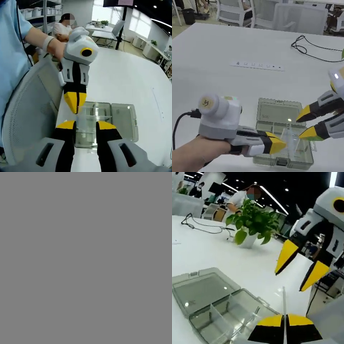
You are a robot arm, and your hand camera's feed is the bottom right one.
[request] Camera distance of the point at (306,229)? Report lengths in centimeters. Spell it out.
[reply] Fifteen centimetres
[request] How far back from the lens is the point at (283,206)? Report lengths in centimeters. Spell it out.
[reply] Five hundred forty-one centimetres
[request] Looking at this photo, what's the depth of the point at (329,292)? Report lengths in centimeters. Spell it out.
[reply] Two hundred fifty-one centimetres
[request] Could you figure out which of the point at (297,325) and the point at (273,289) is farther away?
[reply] The point at (273,289)
